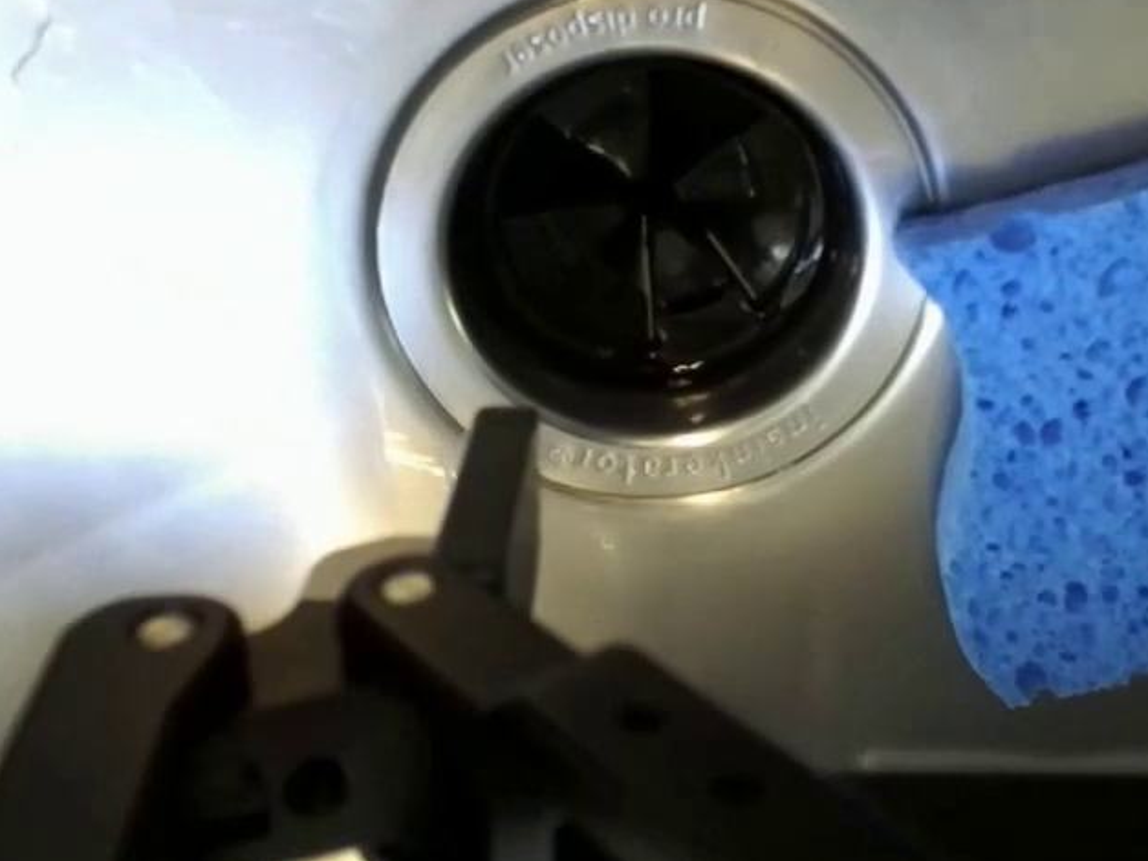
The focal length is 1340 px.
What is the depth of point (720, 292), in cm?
31.7
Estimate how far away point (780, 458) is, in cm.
30.0
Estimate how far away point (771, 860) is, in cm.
7.7
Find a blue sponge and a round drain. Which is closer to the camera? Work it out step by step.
Blue sponge: at (1117, 284), depth ≈ 26.6 cm
Round drain: at (654, 248), depth ≈ 31.2 cm
Comparison: 26.6 < 31.2
Closer to the camera: blue sponge
